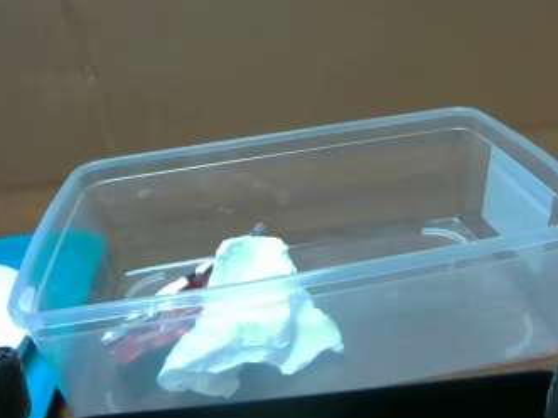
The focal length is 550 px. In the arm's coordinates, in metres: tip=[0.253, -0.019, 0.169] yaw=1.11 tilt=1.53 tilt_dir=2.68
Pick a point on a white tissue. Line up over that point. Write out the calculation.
White tissue: at (268, 329)
Where the gripper would land: below the image
Error right in the image ≈ -0.022 m
Error up in the image ≈ 0.151 m
Image right, in the arm's axes = (cos(yaw), sin(yaw)) = (cos(1.11), sin(1.11)) = (0.445, 0.896)
Image up, in the arm's axes = (-sin(yaw), cos(yaw)) = (-0.896, 0.445)
Move = error right · image right + error up · image up = -0.022 · (0.445, 0.896) + 0.151 · (-0.896, 0.445) = (-0.145, 0.047) m
Target = tip + move = (0.253, -0.019) + (-0.145, 0.047) = (0.108, 0.028) m
Distance to move = √((-0.145)² + 0.047²) = 0.152 m
Already lined up (within 0.02 m)? 0.152 ≥ 0.02, so no
